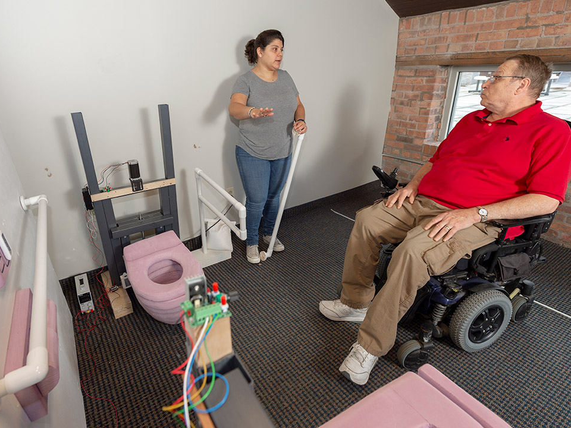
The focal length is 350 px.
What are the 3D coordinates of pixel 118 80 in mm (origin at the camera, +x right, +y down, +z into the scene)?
(-888, -708, 1843)

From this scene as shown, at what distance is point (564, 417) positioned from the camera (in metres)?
1.41

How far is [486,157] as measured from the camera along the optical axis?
1.60m

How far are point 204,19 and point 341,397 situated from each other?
2.09 metres

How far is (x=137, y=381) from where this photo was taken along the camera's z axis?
59.7 inches

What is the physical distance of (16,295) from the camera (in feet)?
2.92

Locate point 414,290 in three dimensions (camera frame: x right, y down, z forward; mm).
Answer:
(515, 306, 1427)

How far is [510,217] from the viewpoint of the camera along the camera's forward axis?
1.49 meters

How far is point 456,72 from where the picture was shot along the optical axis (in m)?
3.01

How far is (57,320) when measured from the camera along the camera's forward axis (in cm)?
124

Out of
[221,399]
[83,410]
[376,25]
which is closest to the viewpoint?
[221,399]

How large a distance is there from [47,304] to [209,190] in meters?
1.50

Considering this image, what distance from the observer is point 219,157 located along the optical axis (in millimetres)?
2392

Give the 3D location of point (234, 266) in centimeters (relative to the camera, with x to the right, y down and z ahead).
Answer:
(-34, 35, 233)

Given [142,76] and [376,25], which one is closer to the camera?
[142,76]

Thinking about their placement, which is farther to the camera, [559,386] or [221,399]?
[559,386]

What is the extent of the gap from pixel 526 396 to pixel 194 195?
2.05m

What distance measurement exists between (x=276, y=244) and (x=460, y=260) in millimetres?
1297

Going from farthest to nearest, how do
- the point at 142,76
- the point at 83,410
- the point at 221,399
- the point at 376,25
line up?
1. the point at 376,25
2. the point at 142,76
3. the point at 83,410
4. the point at 221,399

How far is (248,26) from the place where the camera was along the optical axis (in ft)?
7.23

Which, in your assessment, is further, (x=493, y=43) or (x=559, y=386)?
(x=493, y=43)

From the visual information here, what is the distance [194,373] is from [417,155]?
3042mm

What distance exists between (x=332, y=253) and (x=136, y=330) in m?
1.35
